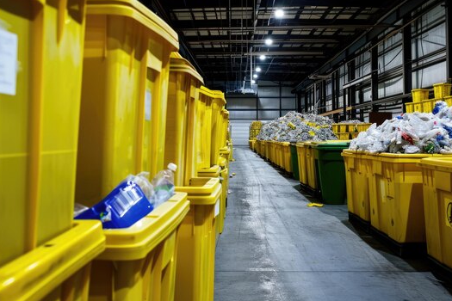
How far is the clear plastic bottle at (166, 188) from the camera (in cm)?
137.2
